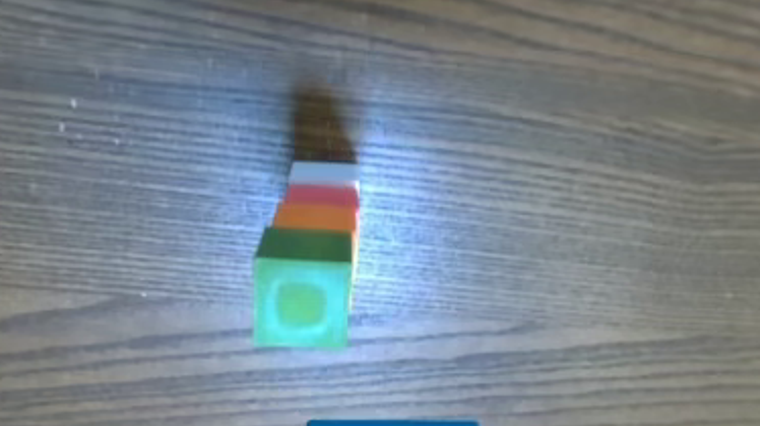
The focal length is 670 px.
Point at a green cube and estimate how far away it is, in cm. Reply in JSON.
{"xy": [303, 256], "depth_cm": 17.7}
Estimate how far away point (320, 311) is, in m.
0.181
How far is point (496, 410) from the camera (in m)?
0.321
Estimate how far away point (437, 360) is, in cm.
30.7
